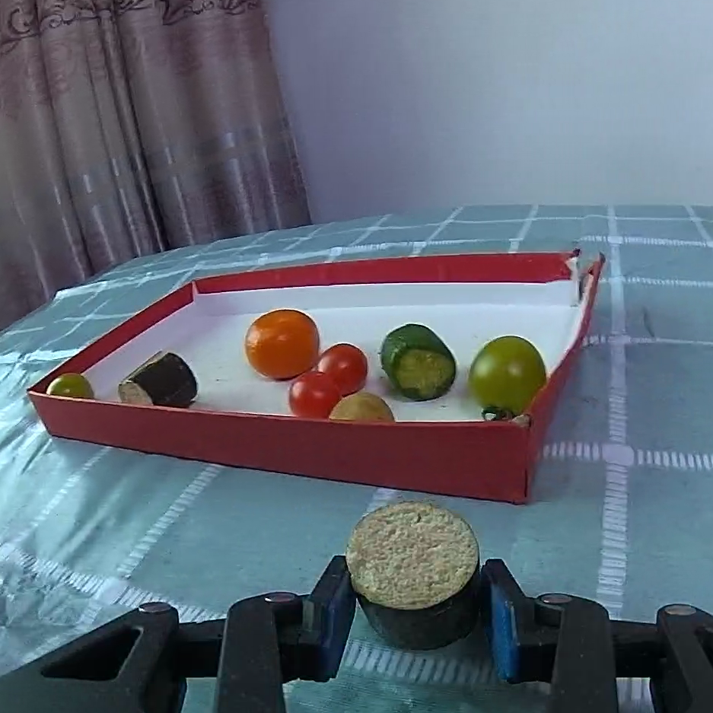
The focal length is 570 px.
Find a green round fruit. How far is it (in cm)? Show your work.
Position in the image: (509, 369)
Edge pixels: (483, 408), (530, 342)
Span in the image = √((530 − 483)² + (408 − 342)²) = 81 px
True span ≈ 3.5 cm
Distance = focal length × true span / span in the image = 570 × 3.5 / 81 = 24.6 cm
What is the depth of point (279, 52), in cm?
118.0
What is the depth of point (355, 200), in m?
1.334
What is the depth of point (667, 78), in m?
0.812
